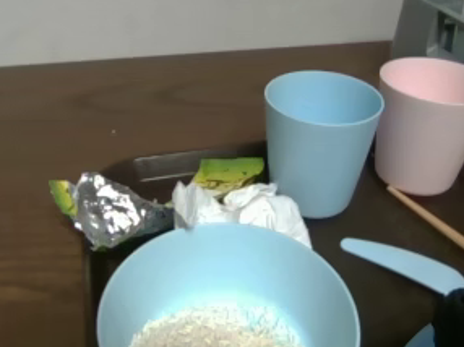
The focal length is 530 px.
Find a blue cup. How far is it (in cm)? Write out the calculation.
Position in the image: (323, 106)
Opposite edges: (324, 72), (324, 216)
Size in pixels = 216 − 72 = 144 px
True size ≈ 9.9 cm
Distance = focal length × true size / size in pixels = 530 × 9.9 / 144 = 36.4 cm
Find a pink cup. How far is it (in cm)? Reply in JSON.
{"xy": [453, 115], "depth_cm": 33.4}
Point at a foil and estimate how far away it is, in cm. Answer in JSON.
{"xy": [117, 218], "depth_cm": 33.1}
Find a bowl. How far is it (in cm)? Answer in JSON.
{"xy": [211, 263], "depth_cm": 28.5}
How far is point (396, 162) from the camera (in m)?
0.37
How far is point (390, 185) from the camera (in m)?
0.38
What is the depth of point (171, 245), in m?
0.28
